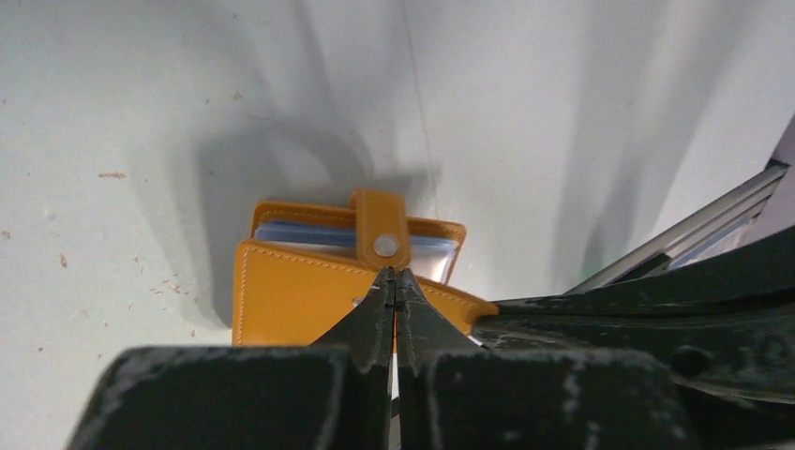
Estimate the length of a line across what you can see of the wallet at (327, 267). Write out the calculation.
True size ≈ 9.9 cm
Opposite edges: (234, 274), (457, 258)
Size in pixels = √((457 − 234)² + (274 − 258)²) = 224 px
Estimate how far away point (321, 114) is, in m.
0.160
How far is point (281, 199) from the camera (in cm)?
17.1
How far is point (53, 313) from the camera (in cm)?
14.9
